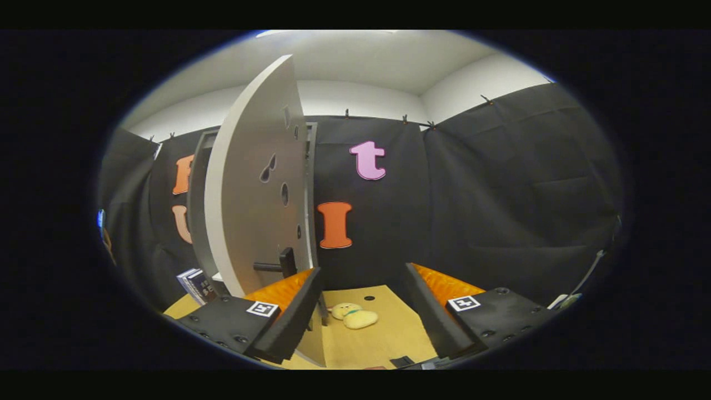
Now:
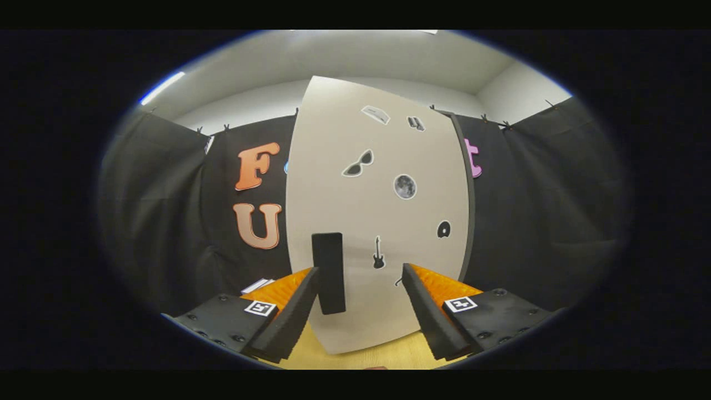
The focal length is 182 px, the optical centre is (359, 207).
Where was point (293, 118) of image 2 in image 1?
[221, 126]
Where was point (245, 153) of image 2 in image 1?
[181, 161]
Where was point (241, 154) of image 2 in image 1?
[178, 162]
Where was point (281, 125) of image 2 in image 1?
[213, 134]
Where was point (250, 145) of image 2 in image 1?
[185, 154]
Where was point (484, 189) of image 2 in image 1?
[386, 192]
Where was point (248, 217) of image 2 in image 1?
[182, 217]
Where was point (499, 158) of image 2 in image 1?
[409, 159]
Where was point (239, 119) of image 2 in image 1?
[182, 127]
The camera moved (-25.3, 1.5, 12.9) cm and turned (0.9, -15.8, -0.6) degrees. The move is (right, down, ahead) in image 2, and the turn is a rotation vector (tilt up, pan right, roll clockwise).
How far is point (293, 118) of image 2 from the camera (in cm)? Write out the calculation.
In image 1: (221, 126)
Lens distortion: too large to triangulate
Depth by eye ≈ 91.6 cm
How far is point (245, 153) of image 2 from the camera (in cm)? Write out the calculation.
In image 1: (181, 161)
Lens distortion: too large to triangulate
Depth by eye ≈ 87.6 cm
